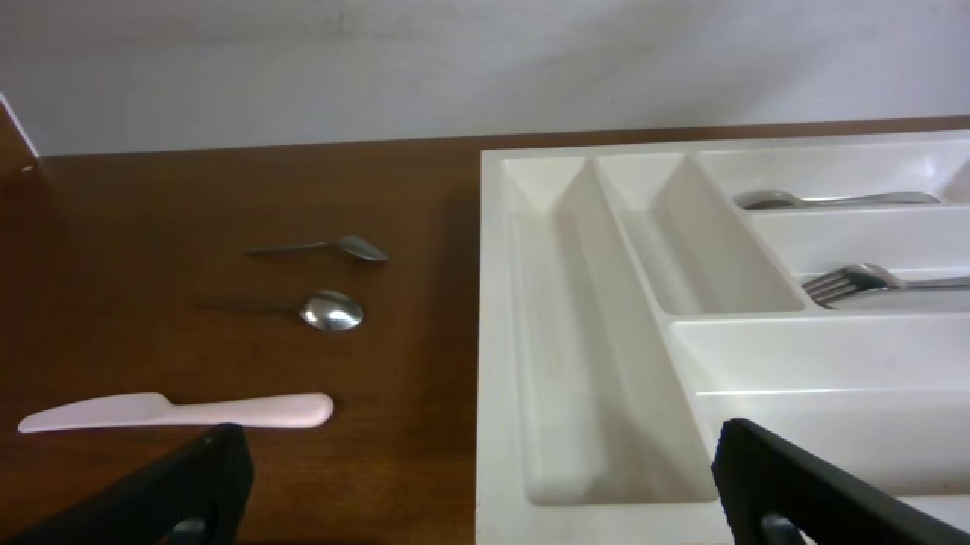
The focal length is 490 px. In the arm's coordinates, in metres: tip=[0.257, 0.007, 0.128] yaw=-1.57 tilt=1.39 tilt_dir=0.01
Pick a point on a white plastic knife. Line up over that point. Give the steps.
White plastic knife: pixel (129, 409)
Spot straight below the gripper: below the picture
Gap right in the picture ~ -0.210 m
Gap up in the picture ~ 0.120 m
Picture right, in the arm's axes = (cos(yaw), sin(yaw)) = (cos(-1.57), sin(-1.57)) = (0.001, -1.000)
Picture up, in the arm's axes = (-sin(yaw), cos(yaw)) = (1.000, 0.001)
Move = gap right * picture right + gap up * picture up = -0.210 * (0.001, -1.000) + 0.120 * (1.000, 0.001) = (0.120, 0.210) m
New position = tip + move = (0.257, 0.007) + (0.120, 0.210) = (0.377, 0.217) m
Length of the move = sqrt(0.120**2 + 0.210**2) = 0.242 m
Lined up to begin with (within 0.02 m)? 0.242 >= 0.02, so no
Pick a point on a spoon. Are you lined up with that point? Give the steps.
Spoon: pixel (352, 242)
Spot straight below the gripper: below the picture
Gap right in the picture ~ -0.111 m
Gap up in the picture ~ 0.268 m
Picture right, in the arm's axes = (cos(yaw), sin(yaw)) = (cos(-1.57), sin(-1.57)) = (0.001, -1.000)
Picture up, in the arm's axes = (-sin(yaw), cos(yaw)) = (1.000, 0.001)
Move = gap right * picture right + gap up * picture up = -0.111 * (0.001, -1.000) + 0.268 * (1.000, 0.001) = (0.268, 0.111) m
New position = tip + move = (0.257, 0.007) + (0.268, 0.111) = (0.525, 0.118) m
Length of the move = sqrt(0.268**2 + 0.111**2) = 0.290 m
Lined up (within 0.02 m)? 0.290 >= 0.02, so no
